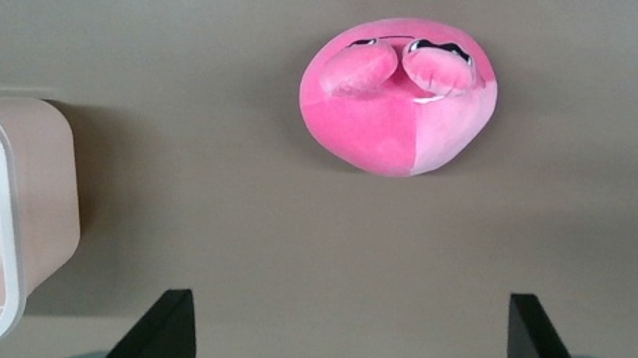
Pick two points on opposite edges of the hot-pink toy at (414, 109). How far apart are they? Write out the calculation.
Actual size ≈ 15.0 cm
Edge pixels: (339, 34), (458, 153)
Apparent size = √((458 - 339)² + (153 - 34)²) = 168 px
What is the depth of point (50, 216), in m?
0.53
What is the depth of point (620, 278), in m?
0.60
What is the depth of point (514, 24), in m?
0.56
